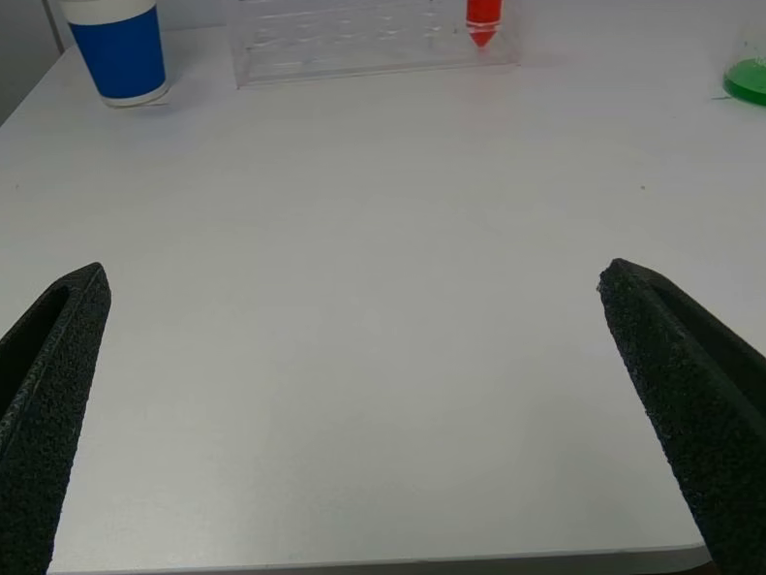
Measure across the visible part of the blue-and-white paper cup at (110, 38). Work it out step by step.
Real size: about 6.3 cm
Opposite edges: (78, 44), (159, 31)
Size in the image = sqrt((159 - 78)^2 + (44 - 31)^2) = 82 px
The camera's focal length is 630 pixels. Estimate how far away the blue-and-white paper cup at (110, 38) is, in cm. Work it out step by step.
Distance = focal length * real size / size in the image = 630 * 6.3 / 82 = 48.4 cm
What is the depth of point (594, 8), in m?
0.58
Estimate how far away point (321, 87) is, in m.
0.51
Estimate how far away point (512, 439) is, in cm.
24.6
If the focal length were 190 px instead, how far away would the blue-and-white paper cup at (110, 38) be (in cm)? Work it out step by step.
Distance = focal length * real size / size in the image = 190 * 6.3 / 82 = 14.6 cm
